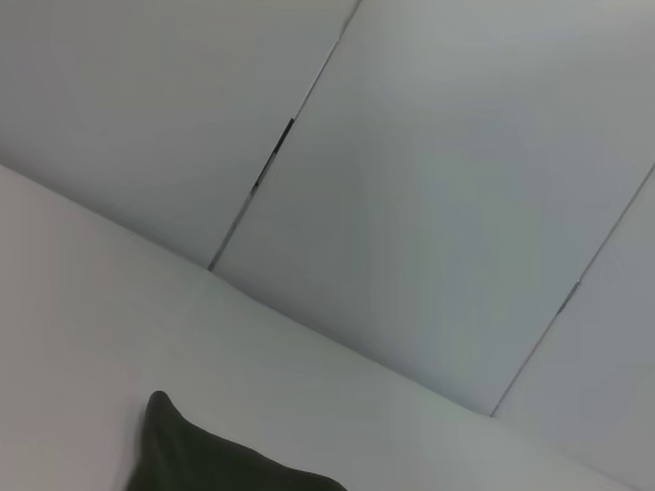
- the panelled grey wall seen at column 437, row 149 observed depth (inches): 33.1
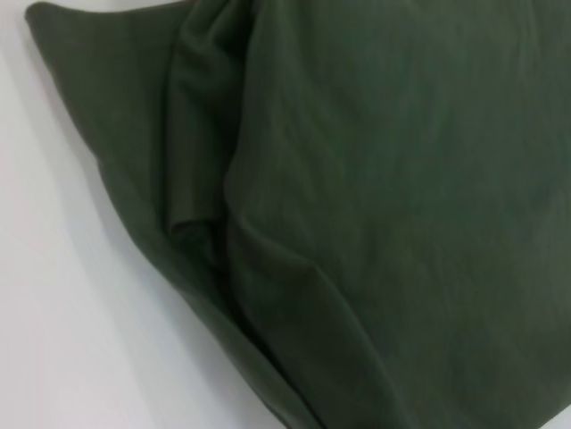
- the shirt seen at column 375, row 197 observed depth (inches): 10.3
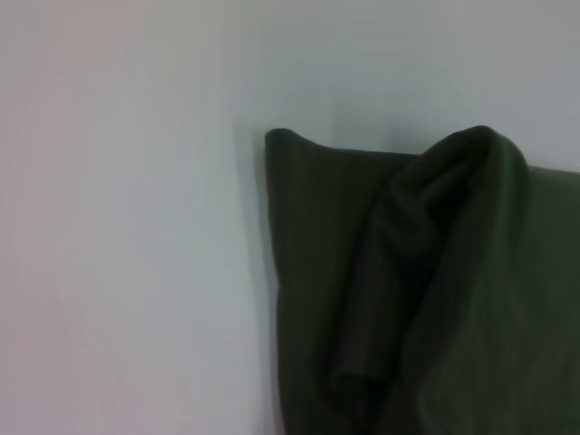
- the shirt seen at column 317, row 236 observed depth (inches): 8.9
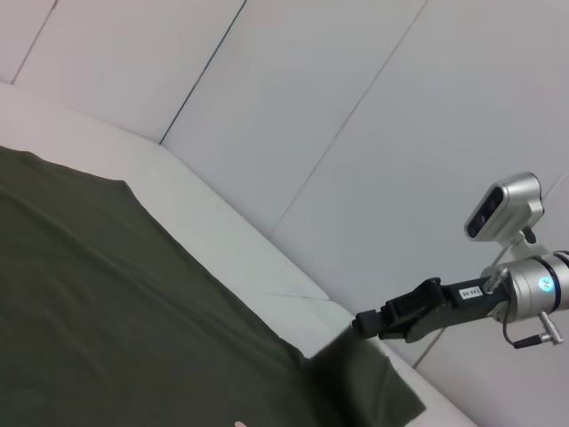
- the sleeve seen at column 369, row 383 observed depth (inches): 22.3
